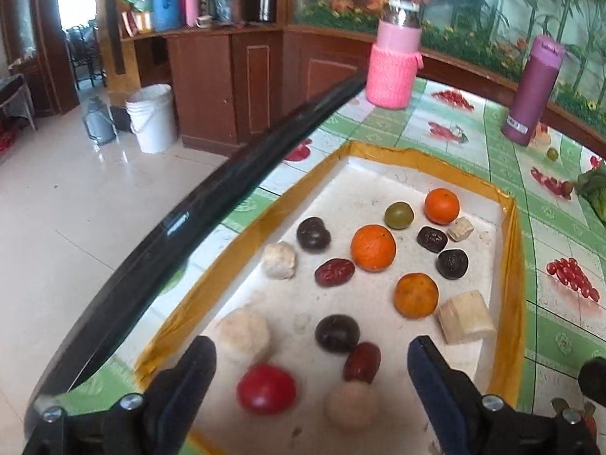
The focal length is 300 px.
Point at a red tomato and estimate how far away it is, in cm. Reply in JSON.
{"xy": [266, 387], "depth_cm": 14.5}
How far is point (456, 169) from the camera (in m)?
0.26
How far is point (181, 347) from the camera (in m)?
0.17
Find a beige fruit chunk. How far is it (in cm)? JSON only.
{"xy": [464, 318], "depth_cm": 17.1}
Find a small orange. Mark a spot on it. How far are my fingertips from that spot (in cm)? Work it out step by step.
Where the fingertips would meet: at (310, 337), depth ≈ 13.1 cm
Small orange: at (374, 247), depth ≈ 21.3 cm
Forward = object depth − fingertip depth = 21.3 − 13.1 = 8.2 cm
Right of the fingertips ≈ 4.5 cm
Down from the fingertips ≈ -4.3 cm
Total distance = √(forward² + right² + down²) = √(8.2² + 4.5² + (-4.3)²) = 10.3 cm
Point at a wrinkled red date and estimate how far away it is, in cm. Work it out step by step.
Pixel: (335, 271)
Edges: (315, 277), (354, 267)
Size in the image = √((354 − 315)² + (277 − 267)²) = 40 px
Real size ≈ 3.0 cm
Depth = focal length × real size / size in the image = 300 × 3.0 / 40 = 22.5 cm
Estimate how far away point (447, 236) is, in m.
0.26
